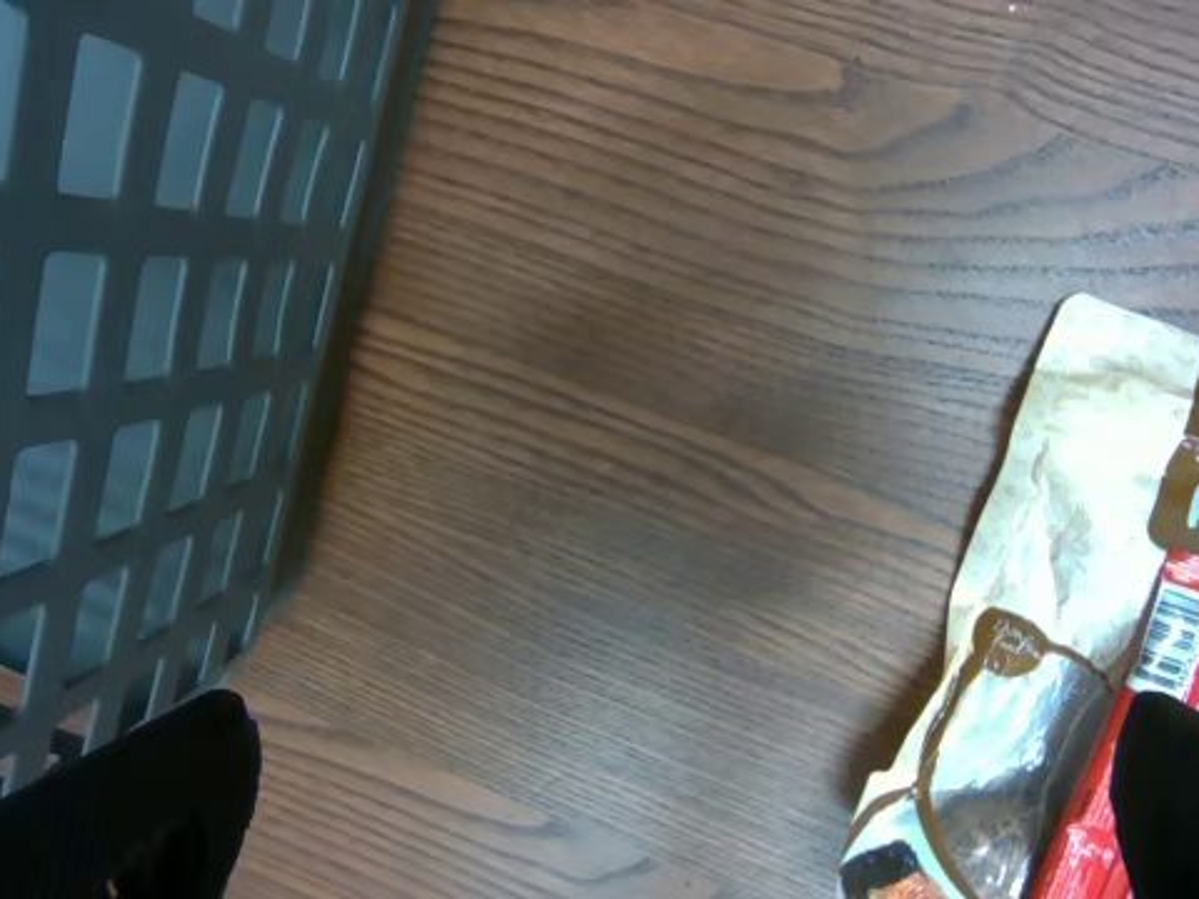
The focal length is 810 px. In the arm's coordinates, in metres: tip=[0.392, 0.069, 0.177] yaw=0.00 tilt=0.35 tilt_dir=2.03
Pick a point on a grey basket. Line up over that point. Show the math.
Grey basket: pixel (128, 176)
Going straight down, the gripper lands at: (753, 474)
Error right in the picture ≈ -0.103 m
Error up in the picture ≈ 0.073 m
Picture right, in the arm's axes = (cos(yaw), sin(yaw)) = (cos(0.00), sin(0.00)) = (1.000, 0.000)
Picture up, in the arm's axes = (-sin(yaw), cos(yaw)) = (0.000, 1.000)
Move = error right · picture right + error up · picture up = -0.103 · (1.000, 0.000) + 0.073 · (0.000, 1.000) = (-0.103, 0.073) m
New position = tip + move = (0.392, 0.069) + (-0.103, 0.073) = (0.289, 0.142) m
Length of the move = √((-0.103)² + 0.073²) = 0.126 m
Lined up before the move (within 0.02 m)? 0.126 ≥ 0.02, so no
